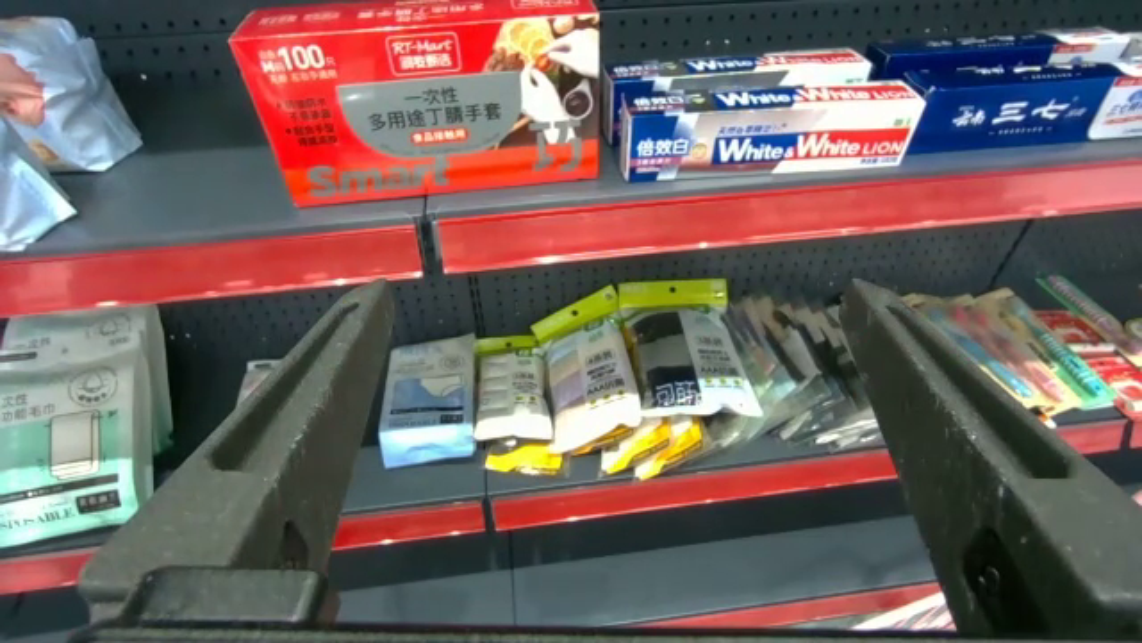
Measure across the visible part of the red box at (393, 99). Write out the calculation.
Real span ≈ 22.8 cm
Edges: (257, 109), (597, 85)
Apparent span = √((597 − 257)² + (109 − 85)²) = 341 px
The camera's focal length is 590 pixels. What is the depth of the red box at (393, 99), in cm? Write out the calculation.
Depth = focal length × real span / apparent span = 590 × 22.8 / 341 = 39.4 cm
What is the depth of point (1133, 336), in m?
0.907
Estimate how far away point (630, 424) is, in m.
0.700
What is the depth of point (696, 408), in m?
0.674
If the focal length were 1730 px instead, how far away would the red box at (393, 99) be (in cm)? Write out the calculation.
Depth = focal length × real span / apparent span = 1730 × 22.8 / 341 = 115.7 cm
